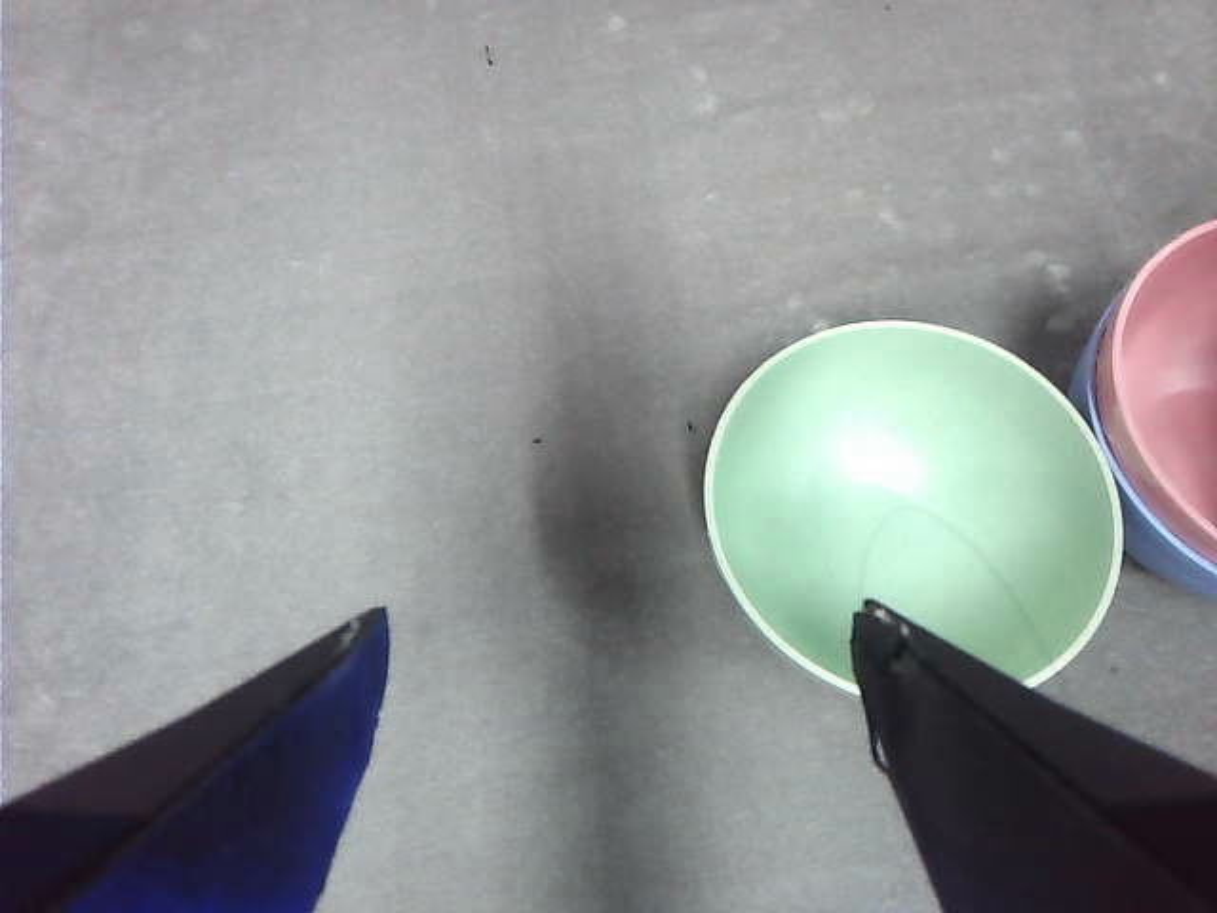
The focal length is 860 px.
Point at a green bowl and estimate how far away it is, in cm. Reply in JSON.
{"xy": [894, 465], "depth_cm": 38.9}
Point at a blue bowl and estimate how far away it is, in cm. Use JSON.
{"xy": [1151, 543], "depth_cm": 33.3}
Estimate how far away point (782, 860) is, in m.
0.34
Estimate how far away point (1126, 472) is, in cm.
32.2
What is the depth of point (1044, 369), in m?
0.42
